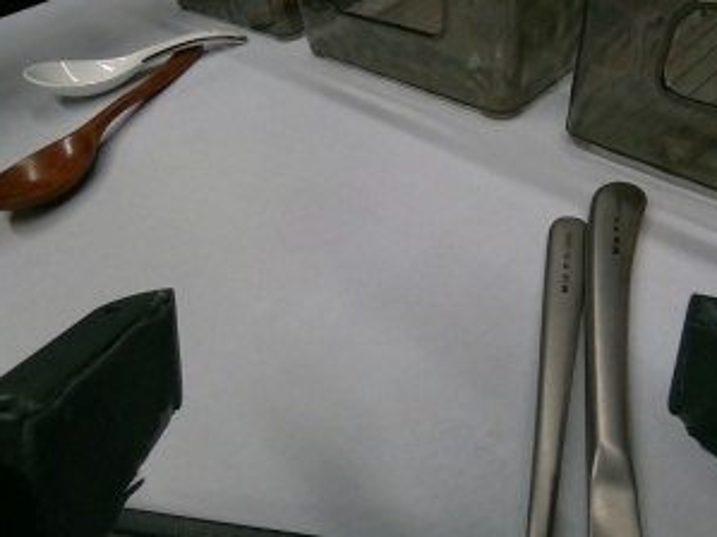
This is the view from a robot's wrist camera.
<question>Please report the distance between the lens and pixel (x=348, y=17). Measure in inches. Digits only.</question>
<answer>10.7</answer>
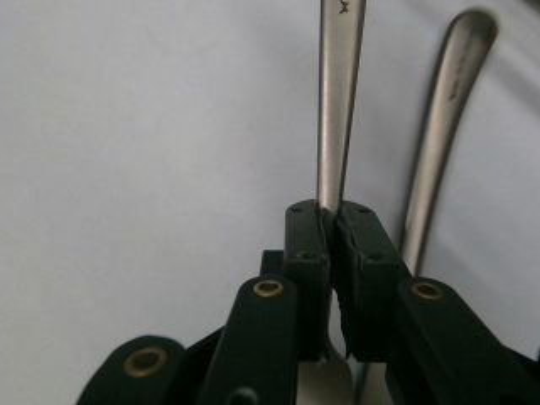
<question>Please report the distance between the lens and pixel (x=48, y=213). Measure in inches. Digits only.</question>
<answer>5.9</answer>
